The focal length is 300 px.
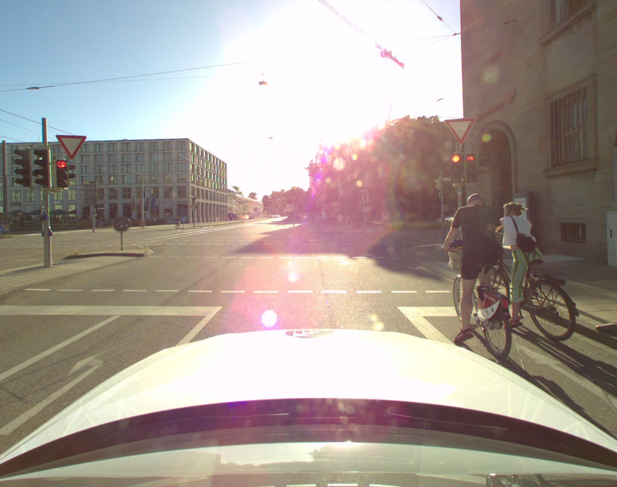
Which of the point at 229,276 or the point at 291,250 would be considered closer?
the point at 229,276

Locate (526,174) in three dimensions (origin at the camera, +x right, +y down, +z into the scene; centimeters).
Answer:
(742, -234, 1029)

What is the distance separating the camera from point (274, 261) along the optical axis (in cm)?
1047

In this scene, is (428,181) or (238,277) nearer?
(238,277)

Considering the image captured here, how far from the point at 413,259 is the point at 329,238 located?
31.5 ft

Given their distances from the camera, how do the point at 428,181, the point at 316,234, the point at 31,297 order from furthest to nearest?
the point at 428,181 > the point at 316,234 > the point at 31,297

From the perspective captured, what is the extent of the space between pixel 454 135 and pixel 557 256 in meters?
4.51

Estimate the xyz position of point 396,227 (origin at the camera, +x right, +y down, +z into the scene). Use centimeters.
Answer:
(704, -134, 2466)

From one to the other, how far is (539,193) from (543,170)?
0.75 meters

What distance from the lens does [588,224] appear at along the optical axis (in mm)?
8198

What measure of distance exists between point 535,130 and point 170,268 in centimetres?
1227

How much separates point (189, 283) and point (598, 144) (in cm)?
1076

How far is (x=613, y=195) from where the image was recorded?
291 inches

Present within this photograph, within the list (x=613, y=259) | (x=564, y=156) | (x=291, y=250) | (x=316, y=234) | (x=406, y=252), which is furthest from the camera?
(x=316, y=234)

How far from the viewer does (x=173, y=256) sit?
38.3 feet

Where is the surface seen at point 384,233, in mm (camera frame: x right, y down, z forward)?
(5566, -781, 22607)

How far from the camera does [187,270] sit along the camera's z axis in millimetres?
8795

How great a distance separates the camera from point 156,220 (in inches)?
2889

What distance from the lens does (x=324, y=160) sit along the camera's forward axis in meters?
49.2

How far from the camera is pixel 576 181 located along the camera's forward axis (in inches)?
331

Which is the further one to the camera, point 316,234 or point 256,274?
point 316,234

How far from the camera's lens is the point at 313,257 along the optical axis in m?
11.5

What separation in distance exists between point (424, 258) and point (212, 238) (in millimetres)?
14583
